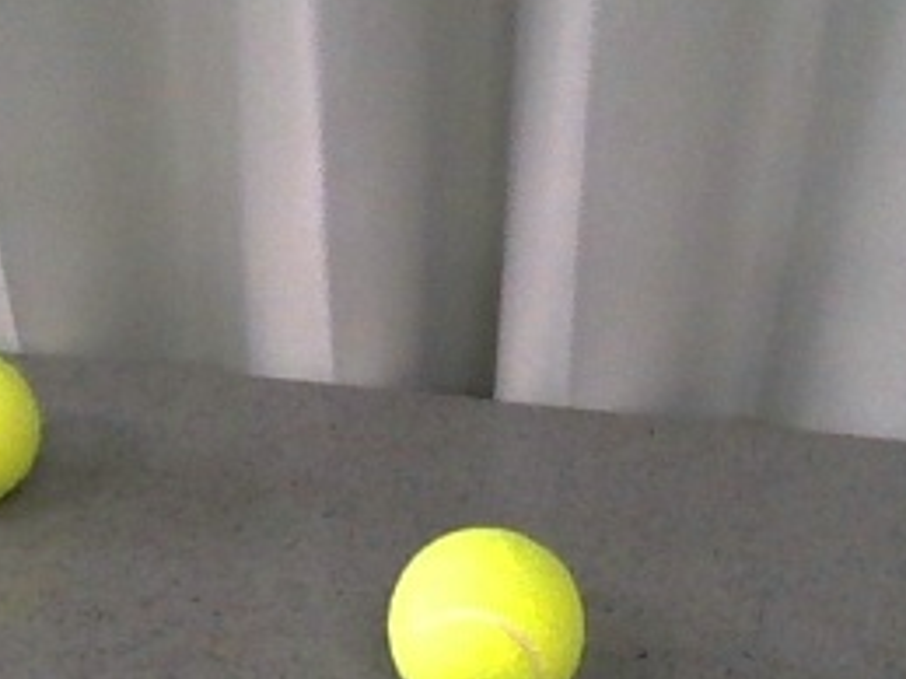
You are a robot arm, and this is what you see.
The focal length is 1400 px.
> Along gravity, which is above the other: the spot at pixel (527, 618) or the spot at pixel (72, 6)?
The spot at pixel (72, 6) is higher.
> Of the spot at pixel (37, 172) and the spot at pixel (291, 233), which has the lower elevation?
The spot at pixel (291, 233) is lower.
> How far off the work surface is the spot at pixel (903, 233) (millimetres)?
It's 97mm up.
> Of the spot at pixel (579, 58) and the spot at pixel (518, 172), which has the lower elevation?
It's the spot at pixel (518, 172).
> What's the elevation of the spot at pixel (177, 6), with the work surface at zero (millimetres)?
It's 175mm up.
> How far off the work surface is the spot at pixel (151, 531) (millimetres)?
Its height is 0mm.
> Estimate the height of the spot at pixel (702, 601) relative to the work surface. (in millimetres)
It's 0mm up.
